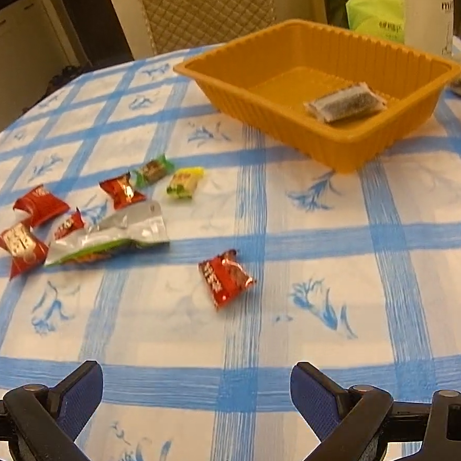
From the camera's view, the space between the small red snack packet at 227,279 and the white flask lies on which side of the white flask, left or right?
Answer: left
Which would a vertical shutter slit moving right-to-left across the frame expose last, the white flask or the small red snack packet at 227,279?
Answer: the small red snack packet
